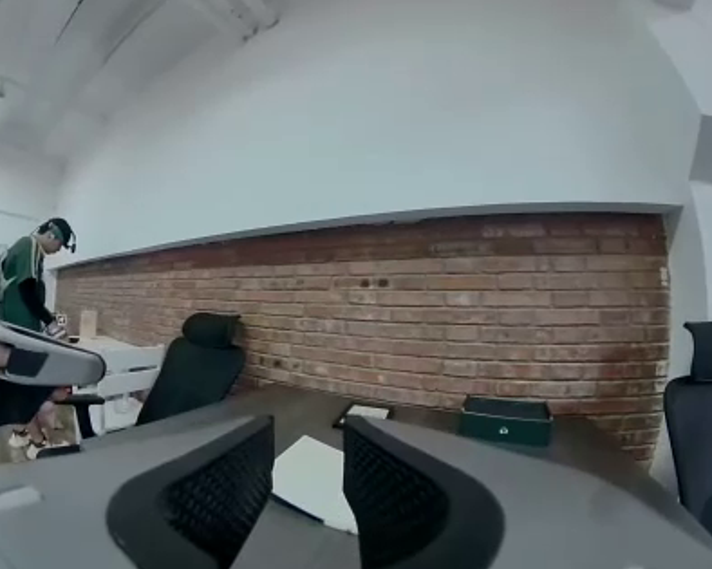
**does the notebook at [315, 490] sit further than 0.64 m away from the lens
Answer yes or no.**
No

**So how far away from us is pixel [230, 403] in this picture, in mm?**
812 mm

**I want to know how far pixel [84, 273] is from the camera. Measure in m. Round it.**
2.02 m

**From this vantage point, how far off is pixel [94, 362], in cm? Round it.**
15 cm

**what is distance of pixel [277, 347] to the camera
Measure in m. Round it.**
1.14 m

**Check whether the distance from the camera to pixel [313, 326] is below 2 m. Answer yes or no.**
Yes

